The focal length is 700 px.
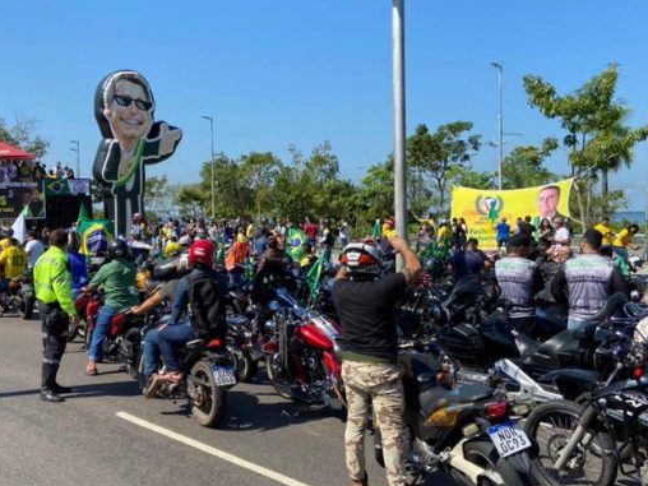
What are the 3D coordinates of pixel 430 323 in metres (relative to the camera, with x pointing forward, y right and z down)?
(9.72, 1.46, 1.11)

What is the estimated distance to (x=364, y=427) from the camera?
4.58 metres

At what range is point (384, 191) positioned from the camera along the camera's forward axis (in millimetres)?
43464

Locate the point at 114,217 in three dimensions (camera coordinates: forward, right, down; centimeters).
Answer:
(2122, -639, -78)

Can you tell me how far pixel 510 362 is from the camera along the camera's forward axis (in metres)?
6.19

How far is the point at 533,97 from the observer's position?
73.6 feet

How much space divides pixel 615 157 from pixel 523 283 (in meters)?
16.8

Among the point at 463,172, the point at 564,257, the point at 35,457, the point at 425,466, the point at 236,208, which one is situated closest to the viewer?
the point at 425,466

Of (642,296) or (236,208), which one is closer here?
(642,296)

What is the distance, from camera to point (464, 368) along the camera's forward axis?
23.4ft

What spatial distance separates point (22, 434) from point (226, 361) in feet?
6.17

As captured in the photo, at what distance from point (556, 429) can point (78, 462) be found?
3569 millimetres

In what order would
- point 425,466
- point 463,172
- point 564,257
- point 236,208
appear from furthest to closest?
point 236,208
point 463,172
point 564,257
point 425,466

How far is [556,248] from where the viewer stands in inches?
469

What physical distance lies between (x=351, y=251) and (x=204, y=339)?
2.47m

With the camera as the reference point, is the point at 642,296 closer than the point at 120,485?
No

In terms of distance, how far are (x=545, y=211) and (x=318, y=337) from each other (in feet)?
57.2

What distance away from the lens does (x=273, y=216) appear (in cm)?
4800

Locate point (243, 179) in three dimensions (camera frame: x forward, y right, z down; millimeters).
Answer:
(50669, -5858, -4601)

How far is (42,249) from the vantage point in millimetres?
14263

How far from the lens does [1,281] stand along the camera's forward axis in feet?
44.0

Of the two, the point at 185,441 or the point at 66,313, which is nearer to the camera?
the point at 185,441

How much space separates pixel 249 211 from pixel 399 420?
47316 millimetres
